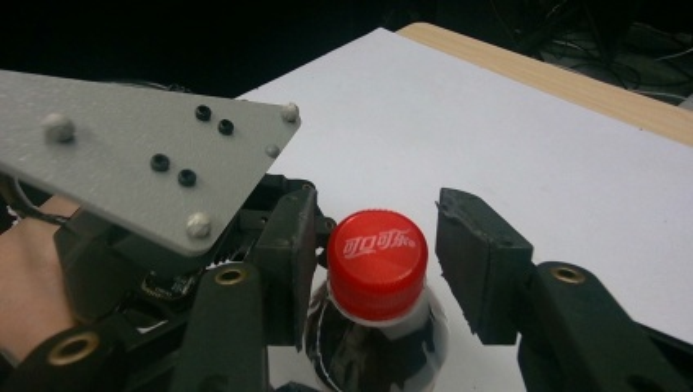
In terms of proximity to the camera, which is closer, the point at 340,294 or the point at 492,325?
the point at 492,325

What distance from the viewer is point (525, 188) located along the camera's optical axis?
0.333 m

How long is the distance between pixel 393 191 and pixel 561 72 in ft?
1.062

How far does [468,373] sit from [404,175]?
18.9 cm

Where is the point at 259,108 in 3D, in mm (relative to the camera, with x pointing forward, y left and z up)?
(110, 27, 27)

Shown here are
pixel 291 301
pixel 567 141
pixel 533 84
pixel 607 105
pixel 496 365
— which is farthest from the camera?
pixel 533 84

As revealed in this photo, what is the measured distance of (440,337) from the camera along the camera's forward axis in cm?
13.7

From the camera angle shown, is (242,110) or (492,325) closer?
(492,325)

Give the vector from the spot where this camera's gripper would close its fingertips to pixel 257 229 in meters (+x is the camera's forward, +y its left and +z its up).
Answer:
(0.041, 0.047, -0.008)

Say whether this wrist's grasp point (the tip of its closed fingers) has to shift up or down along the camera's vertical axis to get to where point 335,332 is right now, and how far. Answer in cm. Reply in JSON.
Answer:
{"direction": "down", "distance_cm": 4.2}

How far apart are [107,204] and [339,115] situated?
1.248 feet

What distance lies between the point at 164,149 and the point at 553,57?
1.838m

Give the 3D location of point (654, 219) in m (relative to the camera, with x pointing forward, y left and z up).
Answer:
(0.295, -0.259, -0.020)

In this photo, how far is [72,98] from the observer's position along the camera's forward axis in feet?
0.274

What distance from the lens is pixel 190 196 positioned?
0.087m

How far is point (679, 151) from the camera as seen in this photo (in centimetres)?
34.3

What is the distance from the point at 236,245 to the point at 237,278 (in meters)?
0.087

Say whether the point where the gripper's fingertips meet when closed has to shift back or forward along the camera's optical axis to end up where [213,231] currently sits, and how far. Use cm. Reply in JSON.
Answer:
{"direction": "back", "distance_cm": 2.6}

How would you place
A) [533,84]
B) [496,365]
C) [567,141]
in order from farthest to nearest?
[533,84] → [567,141] → [496,365]

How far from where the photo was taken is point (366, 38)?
1.860ft

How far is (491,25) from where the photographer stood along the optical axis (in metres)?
1.442

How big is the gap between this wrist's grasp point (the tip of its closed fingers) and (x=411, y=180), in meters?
0.252

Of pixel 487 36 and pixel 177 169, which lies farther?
pixel 487 36

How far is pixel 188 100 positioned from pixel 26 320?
9.4 cm

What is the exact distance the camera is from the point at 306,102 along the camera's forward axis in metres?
0.468

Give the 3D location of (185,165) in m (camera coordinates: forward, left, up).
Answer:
(0.090, 0.041, 0.008)

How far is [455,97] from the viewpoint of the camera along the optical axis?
441mm
